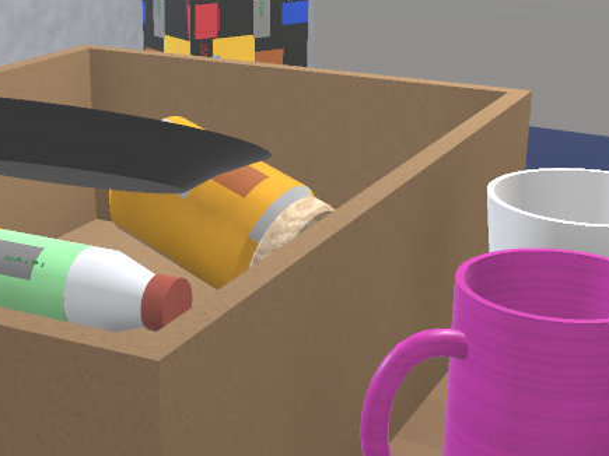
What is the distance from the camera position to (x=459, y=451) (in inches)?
16.77

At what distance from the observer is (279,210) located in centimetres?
61.7

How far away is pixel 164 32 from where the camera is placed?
2.650 ft

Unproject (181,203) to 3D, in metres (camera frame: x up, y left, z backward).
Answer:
(0.013, 0.066, -0.627)

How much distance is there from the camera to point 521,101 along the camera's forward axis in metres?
0.643

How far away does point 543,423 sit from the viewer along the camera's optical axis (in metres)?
0.400

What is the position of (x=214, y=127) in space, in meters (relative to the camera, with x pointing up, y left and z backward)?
(0.063, 0.057, -0.743)

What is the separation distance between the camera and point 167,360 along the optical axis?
321 millimetres

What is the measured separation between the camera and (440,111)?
67.7cm

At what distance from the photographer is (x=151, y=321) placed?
590 millimetres

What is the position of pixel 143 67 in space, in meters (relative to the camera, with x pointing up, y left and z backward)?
(0.102, 0.103, -0.752)

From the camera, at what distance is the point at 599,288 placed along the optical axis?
45.0 centimetres
